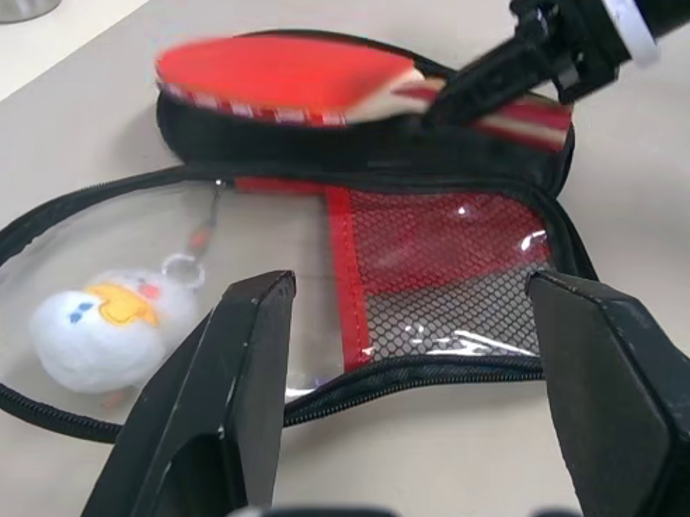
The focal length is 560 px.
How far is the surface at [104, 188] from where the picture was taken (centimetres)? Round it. Maybe 30 centimetres.
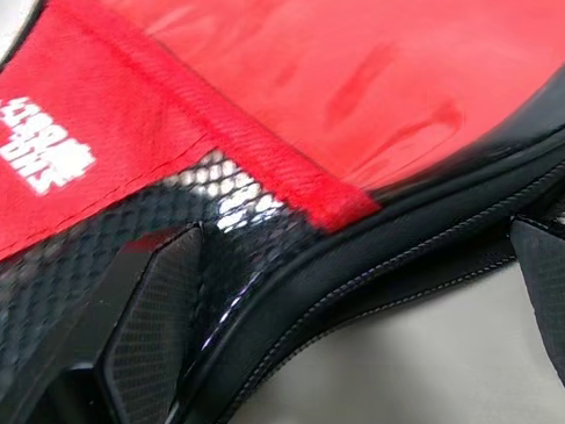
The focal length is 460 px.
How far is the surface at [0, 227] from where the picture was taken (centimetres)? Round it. Maybe 12 centimetres.
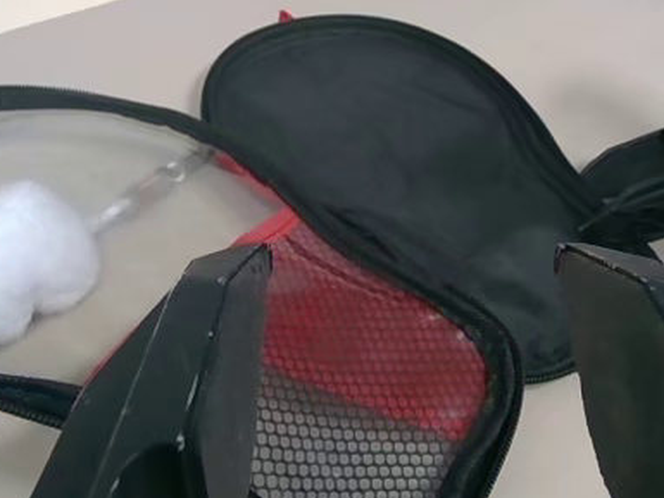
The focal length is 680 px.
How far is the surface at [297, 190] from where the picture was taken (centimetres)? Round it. Maybe 30 centimetres.
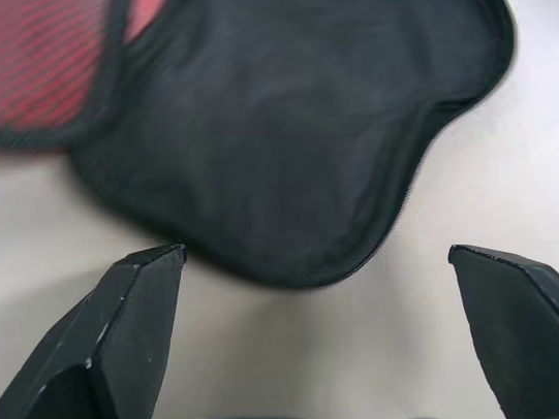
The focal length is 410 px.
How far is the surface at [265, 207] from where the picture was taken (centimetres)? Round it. Maybe 13 centimetres.
